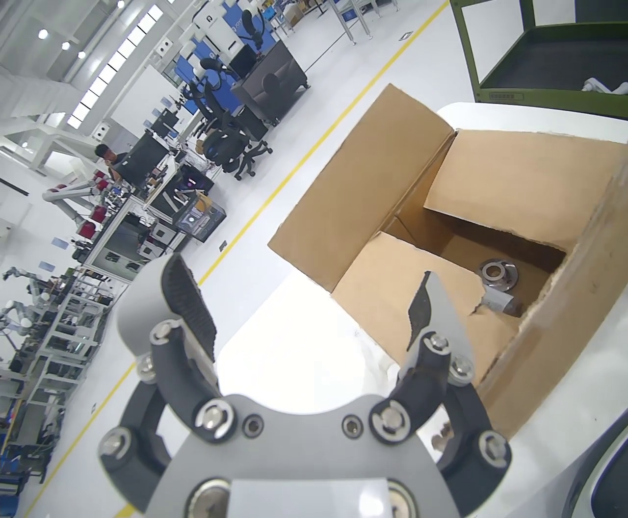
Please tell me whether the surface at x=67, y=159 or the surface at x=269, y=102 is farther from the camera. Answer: The surface at x=67, y=159
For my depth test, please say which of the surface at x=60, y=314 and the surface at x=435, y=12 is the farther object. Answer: The surface at x=60, y=314
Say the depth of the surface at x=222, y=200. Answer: About 3.17m
